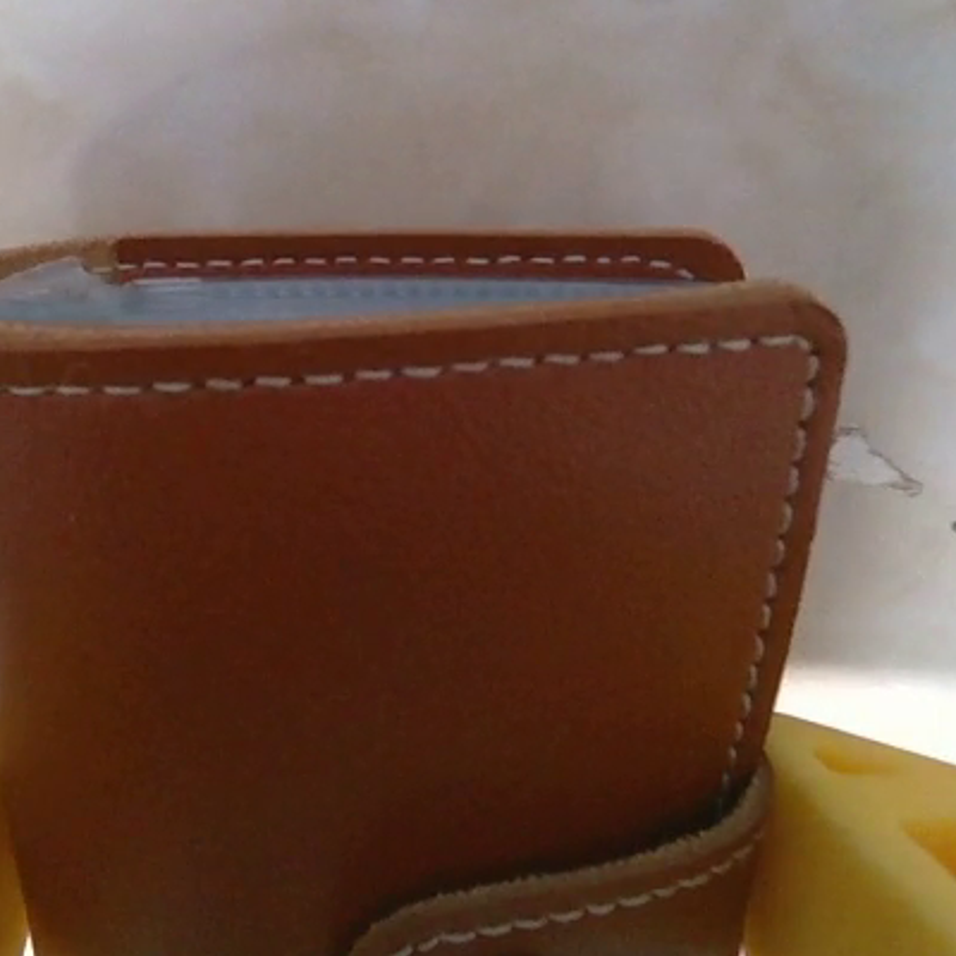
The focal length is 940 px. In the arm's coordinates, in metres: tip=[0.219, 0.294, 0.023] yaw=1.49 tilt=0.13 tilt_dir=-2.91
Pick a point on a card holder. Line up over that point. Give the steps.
Card holder: pixel (357, 589)
Spot straight below the gripper: (384, 762)
Error right in the picture ≈ -0.001 m
Error up in the picture ≈ 0.029 m
Picture right, in the arm's axes = (cos(yaw), sin(yaw)) = (cos(1.49), sin(1.49)) = (0.081, 0.997)
Picture up, in the arm's axes = (-sin(yaw), cos(yaw)) = (-0.997, 0.081)
Move = error right × picture right + error up × picture up = -0.001 × (0.081, 0.997) + 0.029 × (-0.997, 0.081) = (-0.029, 0.001) m
New position = tip + move = (0.219, 0.294) + (-0.029, 0.001) = (0.190, 0.295) m
Length of the move = √((-0.029)² + 0.001²) = 0.029 m
Lined up already (within 0.02 m)? 0.029 ≥ 0.02, so no
